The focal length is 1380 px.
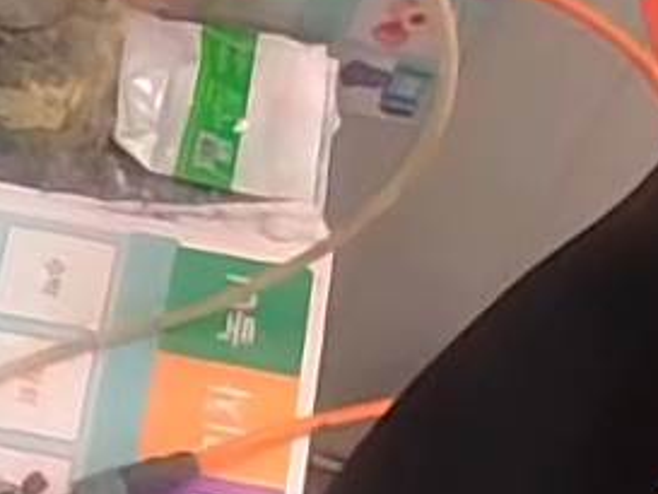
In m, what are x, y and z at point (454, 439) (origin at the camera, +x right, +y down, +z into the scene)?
(0.045, 0.071, 0.512)

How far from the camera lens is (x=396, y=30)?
38.06 inches

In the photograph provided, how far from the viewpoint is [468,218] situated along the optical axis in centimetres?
113.0

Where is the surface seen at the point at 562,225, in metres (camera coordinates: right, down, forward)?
(0.187, -0.017, 1.139)

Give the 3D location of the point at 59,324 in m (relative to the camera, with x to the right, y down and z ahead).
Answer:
(-0.162, 0.046, 0.814)

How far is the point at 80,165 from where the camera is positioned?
86.9cm

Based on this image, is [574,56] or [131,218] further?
[574,56]

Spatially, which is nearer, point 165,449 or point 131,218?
point 165,449

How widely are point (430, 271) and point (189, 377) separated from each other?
1.349 feet

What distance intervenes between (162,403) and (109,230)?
4.91 inches

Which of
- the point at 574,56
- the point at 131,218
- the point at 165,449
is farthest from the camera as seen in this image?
the point at 574,56

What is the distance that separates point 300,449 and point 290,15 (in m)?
0.322

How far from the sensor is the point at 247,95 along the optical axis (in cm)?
93.9

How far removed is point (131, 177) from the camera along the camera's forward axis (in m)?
0.870

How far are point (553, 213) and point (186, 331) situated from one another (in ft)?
1.352

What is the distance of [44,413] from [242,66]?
0.948ft

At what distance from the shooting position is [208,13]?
37.48 inches

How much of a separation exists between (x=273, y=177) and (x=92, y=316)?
0.513 feet

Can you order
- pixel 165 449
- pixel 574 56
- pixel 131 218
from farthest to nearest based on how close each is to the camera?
pixel 574 56 > pixel 131 218 > pixel 165 449

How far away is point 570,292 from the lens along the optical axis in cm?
48.4

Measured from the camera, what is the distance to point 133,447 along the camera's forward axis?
771mm

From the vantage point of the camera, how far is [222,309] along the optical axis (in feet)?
2.745
